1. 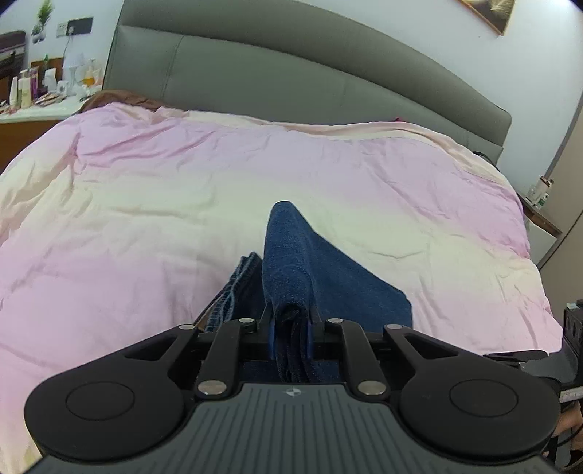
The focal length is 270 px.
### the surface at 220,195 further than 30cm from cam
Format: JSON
{"result": true}

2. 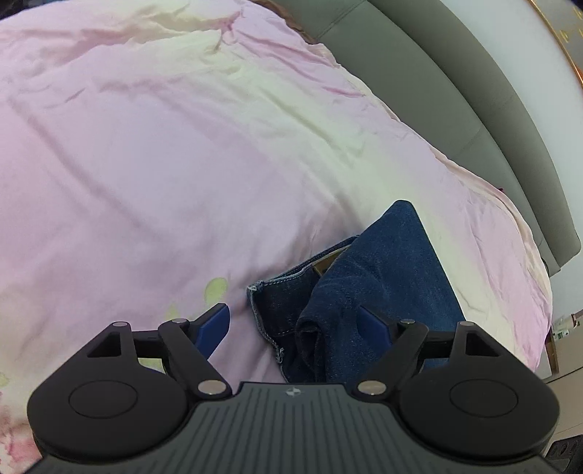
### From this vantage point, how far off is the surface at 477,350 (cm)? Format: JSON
{"result_cm": 7.6}

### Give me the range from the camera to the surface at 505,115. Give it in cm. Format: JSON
{"result_cm": 72.1}

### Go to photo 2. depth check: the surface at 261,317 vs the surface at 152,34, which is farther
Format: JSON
{"result": "surface at 152,34"}

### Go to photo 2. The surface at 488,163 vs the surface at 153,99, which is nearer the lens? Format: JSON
{"result": "surface at 153,99"}

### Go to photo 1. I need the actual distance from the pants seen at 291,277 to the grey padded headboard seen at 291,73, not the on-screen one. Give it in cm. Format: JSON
{"result_cm": 91.1}

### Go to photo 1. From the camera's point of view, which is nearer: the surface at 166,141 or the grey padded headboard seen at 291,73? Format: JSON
{"result": "surface at 166,141"}

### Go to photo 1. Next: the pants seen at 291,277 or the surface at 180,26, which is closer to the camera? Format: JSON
{"result": "pants seen at 291,277"}

